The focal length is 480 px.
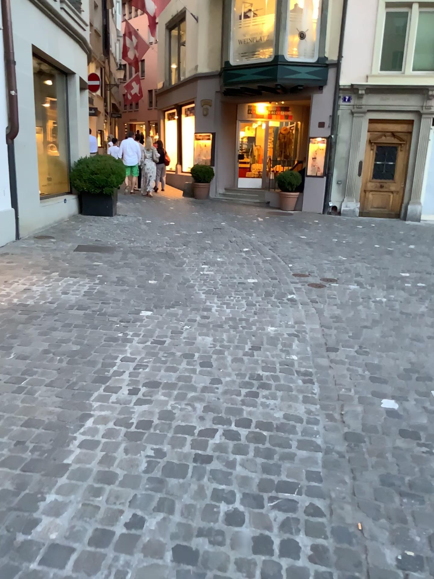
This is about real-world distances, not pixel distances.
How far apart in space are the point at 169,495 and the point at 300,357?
1.61 metres

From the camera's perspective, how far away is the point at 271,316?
4051 mm

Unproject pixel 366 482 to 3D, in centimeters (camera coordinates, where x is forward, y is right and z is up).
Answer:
(199, 62, -82)

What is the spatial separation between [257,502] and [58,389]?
131 centimetres

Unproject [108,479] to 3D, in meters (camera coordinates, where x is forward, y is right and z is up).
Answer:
(1.92, -0.43, -0.79)

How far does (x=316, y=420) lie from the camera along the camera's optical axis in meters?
2.44

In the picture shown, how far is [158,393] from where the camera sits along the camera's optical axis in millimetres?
2637

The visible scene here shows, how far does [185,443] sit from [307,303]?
257 cm

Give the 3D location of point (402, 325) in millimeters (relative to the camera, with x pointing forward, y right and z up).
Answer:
(3926, 1526, -349)

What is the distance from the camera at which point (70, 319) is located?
12.1 feet

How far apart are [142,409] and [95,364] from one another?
2.04 ft

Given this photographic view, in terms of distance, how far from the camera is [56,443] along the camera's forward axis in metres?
2.14

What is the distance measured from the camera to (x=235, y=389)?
2732 mm

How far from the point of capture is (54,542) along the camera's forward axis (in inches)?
62.9

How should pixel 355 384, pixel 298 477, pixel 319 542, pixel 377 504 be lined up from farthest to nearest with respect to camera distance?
pixel 355 384 > pixel 298 477 > pixel 377 504 > pixel 319 542

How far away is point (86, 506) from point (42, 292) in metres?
2.91

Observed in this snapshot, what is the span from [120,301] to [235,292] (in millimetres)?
1152

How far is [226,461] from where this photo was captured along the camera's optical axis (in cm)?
208

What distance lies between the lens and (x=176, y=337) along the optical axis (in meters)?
3.46

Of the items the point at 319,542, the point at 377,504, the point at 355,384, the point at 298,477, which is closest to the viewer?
the point at 319,542

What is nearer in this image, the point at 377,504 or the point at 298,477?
the point at 377,504

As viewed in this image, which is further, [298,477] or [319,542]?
[298,477]
